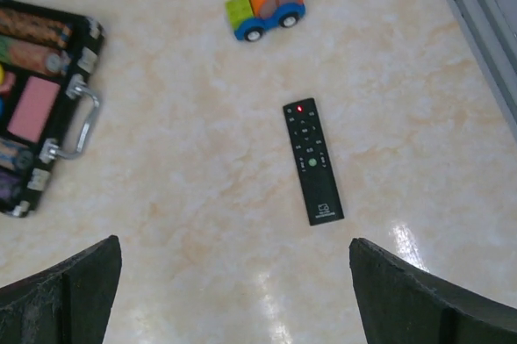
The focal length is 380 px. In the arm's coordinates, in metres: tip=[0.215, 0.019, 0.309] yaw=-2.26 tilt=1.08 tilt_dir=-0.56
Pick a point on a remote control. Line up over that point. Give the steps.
Remote control: at (302, 117)
Where the gripper would land: (300, 259)
Offset right in the image ≈ 0.007 m
Offset up in the image ≈ 0.171 m
Image right, in the arm's axes = (cos(yaw), sin(yaw)) = (cos(-2.26), sin(-2.26)) = (-0.636, -0.772)
Image up, in the arm's axes = (-sin(yaw), cos(yaw)) = (0.772, -0.636)
Move = offset right × image right + offset up × image up = 0.007 × (-0.636, -0.772) + 0.171 × (0.772, -0.636) = (0.128, -0.114) m
Goal = tip + move = (0.215, 0.019) + (0.128, -0.114) = (0.343, -0.095) m
Distance to move = √(0.128² + (-0.114)²) = 0.171 m
Lined up before moving (within 0.02 m)? 0.171 ≥ 0.02, so no
